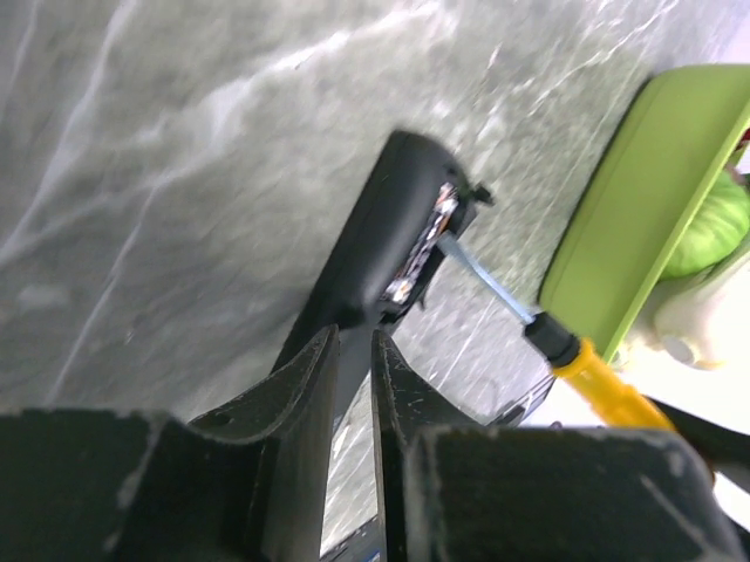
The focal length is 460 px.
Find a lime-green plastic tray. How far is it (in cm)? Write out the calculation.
Position in the image: (681, 131)
Edges: (600, 165), (690, 220)
Size in the image = √((690 - 600)² + (220 - 165)²) = 105 px
Physical size ≈ 8.1 cm
Distance from the camera = focal length × physical size / size in the image = 460 × 8.1 / 105 = 35.5 cm
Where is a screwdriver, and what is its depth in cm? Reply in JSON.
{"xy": [621, 406], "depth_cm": 17.0}
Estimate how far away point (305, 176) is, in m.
0.13
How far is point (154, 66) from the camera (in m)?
0.09
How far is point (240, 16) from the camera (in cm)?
9.8
